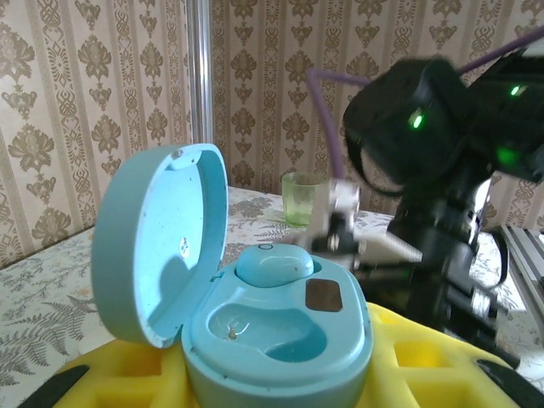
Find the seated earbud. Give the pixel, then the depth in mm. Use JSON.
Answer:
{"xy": [272, 263], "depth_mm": 89}

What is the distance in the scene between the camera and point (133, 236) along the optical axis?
0.060m

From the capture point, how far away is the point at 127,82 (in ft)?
2.143

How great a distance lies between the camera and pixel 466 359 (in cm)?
6.5

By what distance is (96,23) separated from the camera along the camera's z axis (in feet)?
1.877

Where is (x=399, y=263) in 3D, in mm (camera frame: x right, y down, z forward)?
(73, 35, 195)

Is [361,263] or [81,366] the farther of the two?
[361,263]

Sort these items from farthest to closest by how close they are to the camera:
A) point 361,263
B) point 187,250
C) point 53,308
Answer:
point 53,308 > point 361,263 > point 187,250

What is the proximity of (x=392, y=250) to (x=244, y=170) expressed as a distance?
2.372 ft

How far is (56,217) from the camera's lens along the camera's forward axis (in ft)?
1.846

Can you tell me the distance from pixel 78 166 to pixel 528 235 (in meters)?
0.866

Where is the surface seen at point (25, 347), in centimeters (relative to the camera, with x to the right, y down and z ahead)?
(-26.7, 15.3, 35.1)

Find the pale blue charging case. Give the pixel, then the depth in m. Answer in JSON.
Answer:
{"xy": [277, 340], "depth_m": 0.071}

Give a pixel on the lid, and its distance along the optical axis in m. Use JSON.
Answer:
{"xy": [161, 238], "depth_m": 0.089}

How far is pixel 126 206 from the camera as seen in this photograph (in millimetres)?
63

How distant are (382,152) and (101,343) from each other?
0.323 m

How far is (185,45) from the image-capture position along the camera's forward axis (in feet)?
2.594

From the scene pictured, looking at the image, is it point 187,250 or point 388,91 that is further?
point 388,91

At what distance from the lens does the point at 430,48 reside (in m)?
0.640

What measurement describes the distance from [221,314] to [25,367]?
372mm
